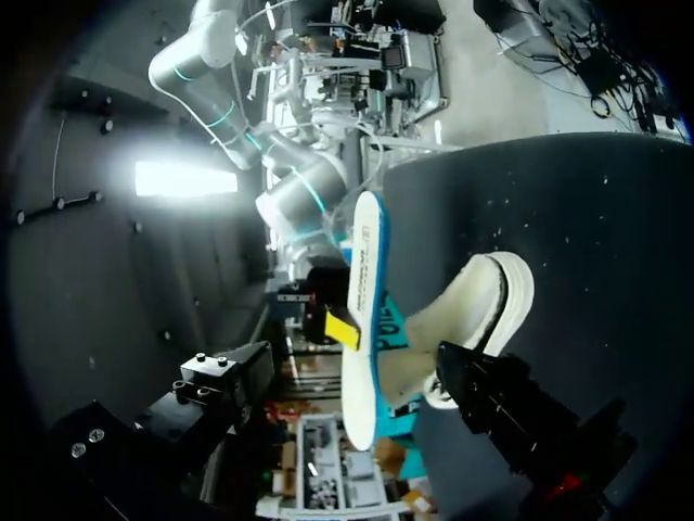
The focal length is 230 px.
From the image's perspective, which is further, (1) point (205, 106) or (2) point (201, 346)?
(2) point (201, 346)

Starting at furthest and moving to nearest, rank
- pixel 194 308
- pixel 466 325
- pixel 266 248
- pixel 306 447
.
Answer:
pixel 266 248 → pixel 194 308 → pixel 306 447 → pixel 466 325

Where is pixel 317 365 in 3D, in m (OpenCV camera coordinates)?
(-0.681, 1.843, 3.992)

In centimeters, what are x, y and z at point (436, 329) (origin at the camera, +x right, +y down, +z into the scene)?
(9.7, 7.3, 24.9)

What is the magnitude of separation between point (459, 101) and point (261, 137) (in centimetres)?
142.3

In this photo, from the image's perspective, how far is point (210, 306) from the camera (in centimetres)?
351.9

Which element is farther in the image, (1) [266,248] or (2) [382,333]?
(1) [266,248]

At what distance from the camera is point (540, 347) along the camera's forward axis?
0.156m

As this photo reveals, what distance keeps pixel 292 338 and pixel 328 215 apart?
4689mm

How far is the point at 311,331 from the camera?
0.951ft

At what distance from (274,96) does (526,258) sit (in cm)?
147.1

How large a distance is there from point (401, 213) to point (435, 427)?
512 mm

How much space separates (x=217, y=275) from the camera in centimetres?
378.4

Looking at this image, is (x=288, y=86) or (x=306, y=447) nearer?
(x=288, y=86)

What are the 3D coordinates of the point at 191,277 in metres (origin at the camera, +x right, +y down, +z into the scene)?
(-2.541, 0.164, 2.942)

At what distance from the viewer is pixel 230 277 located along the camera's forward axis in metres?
4.343

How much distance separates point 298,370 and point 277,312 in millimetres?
2366

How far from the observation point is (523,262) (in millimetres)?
185

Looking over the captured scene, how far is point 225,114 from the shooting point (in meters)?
0.405

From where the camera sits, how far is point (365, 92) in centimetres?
269.5

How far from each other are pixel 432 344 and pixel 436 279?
0.565 ft

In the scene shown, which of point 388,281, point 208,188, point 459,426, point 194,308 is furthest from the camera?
point 194,308

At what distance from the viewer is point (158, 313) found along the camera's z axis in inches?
80.86
